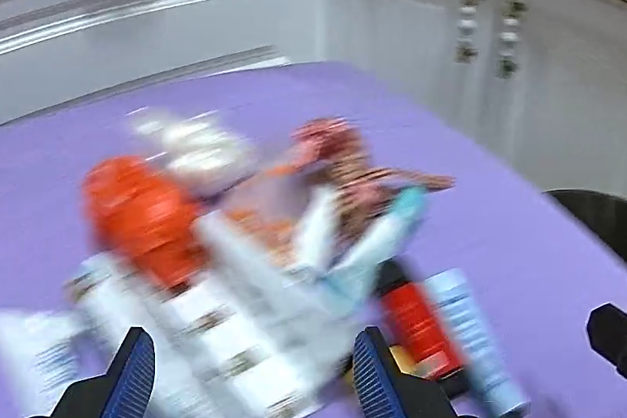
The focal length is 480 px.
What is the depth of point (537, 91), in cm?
58.1
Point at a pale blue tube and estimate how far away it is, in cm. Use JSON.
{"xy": [474, 341], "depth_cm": 18.6}
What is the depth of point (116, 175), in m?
0.256
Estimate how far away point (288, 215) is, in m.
0.242
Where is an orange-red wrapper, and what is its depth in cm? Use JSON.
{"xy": [146, 225], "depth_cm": 22.2}
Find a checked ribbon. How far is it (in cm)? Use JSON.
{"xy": [347, 163], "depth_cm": 27.0}
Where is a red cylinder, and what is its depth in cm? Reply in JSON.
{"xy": [416, 321], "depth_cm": 18.8}
